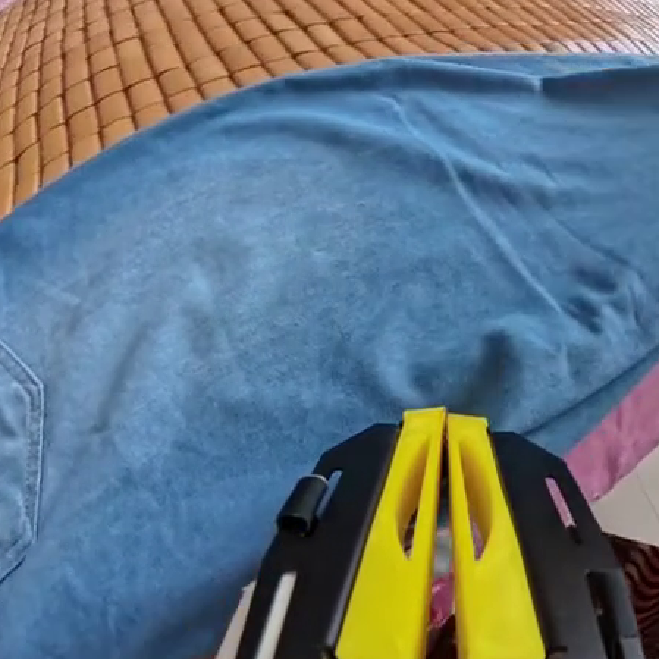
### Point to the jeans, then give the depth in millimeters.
(333,279), 220mm

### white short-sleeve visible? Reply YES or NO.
NO

